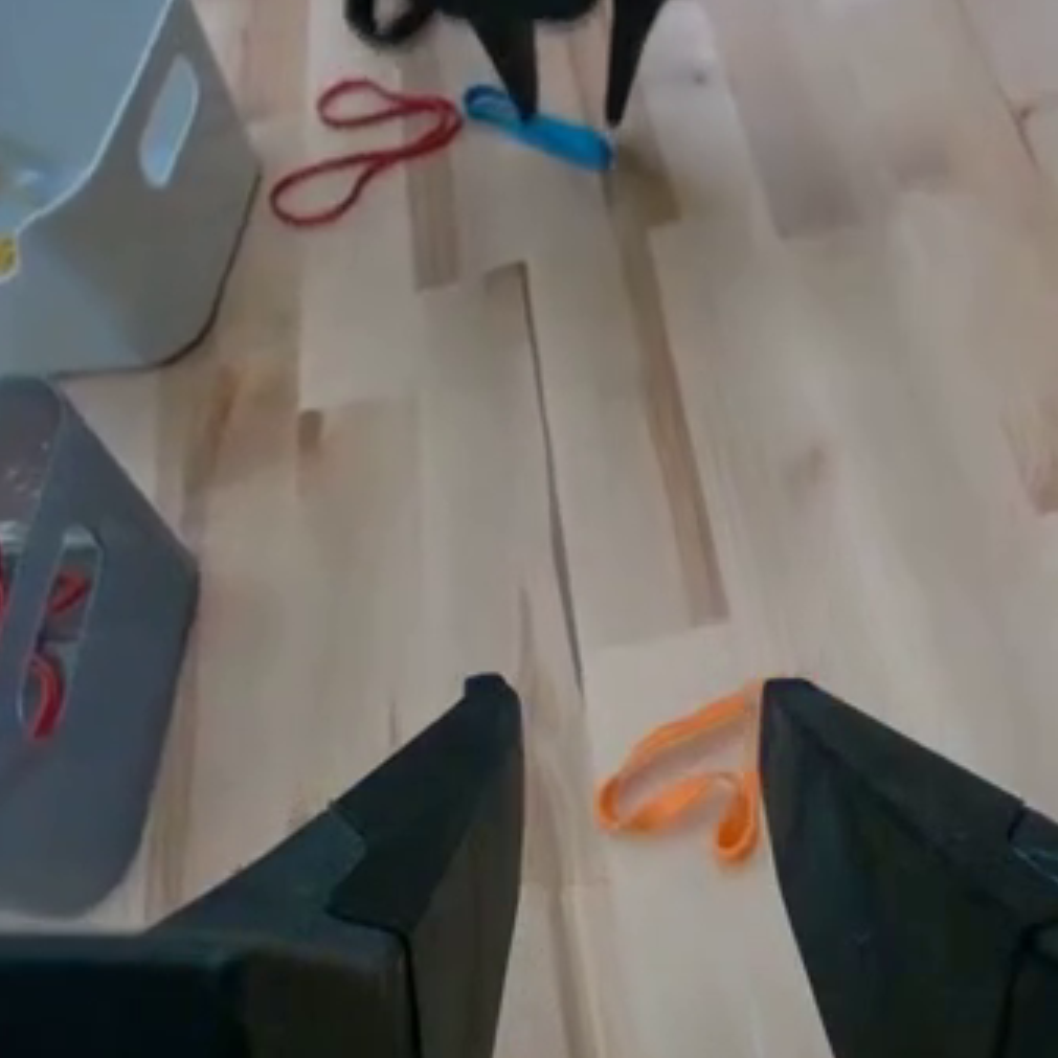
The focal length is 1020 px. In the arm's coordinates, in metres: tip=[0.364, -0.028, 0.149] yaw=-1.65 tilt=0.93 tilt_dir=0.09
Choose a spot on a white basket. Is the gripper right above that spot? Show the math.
White basket: pixel (36, 80)
Going straight down, the gripper lands at: (750, 973)
Gap right in the picture ≈ -0.256 m
Gap up in the picture ≈ 0.352 m
Picture right, in the arm's axes = (cos(yaw), sin(yaw)) = (cos(-1.65), sin(-1.65)) = (-0.079, -0.997)
Picture up, in the arm's axes = (-sin(yaw), cos(yaw)) = (0.997, -0.079)
Move = gap right × picture right + gap up × picture up = -0.256 × (-0.079, -0.997) + 0.352 × (0.997, -0.079) = (0.371, 0.227) m
Target = tip + move = (0.364, -0.028) + (0.371, 0.227) = (0.735, 0.199) m
Length of the move = √(0.371² + 0.227²) = 0.435 m
Lined up (within 0.02 m)? 0.435 ≥ 0.02, so no
